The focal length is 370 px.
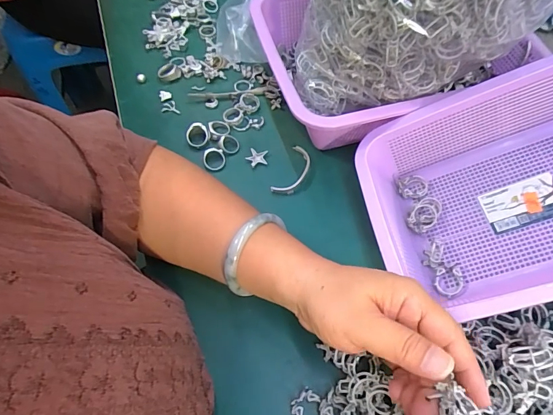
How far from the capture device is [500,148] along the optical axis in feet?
1.174

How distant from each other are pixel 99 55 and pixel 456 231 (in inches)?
35.69

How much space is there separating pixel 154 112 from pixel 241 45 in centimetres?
14.2

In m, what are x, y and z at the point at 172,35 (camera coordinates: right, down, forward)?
(-0.134, -0.225, 0.497)

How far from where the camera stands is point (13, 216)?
195 mm

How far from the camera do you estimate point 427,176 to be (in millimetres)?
383

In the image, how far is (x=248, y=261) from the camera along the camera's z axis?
26.7cm

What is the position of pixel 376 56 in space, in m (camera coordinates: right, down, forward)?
(0.094, -0.140, 0.337)

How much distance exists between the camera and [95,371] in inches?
7.87

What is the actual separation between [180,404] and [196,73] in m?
0.380

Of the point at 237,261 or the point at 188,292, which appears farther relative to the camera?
the point at 188,292

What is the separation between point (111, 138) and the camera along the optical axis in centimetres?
27.4

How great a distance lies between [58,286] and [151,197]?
0.362 ft

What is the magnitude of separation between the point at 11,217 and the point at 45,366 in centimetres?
7.5

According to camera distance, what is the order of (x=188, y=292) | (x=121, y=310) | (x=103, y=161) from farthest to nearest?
1. (x=188, y=292)
2. (x=103, y=161)
3. (x=121, y=310)

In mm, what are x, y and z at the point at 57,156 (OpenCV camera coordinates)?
(-137, -32, 245)

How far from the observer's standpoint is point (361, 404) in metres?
0.273

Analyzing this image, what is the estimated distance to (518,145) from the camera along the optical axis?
352 mm

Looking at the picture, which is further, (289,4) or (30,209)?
(289,4)

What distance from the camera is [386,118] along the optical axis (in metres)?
0.346

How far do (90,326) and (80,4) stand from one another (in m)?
0.802

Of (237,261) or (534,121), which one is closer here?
(237,261)

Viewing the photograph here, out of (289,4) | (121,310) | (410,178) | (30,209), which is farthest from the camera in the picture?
(289,4)
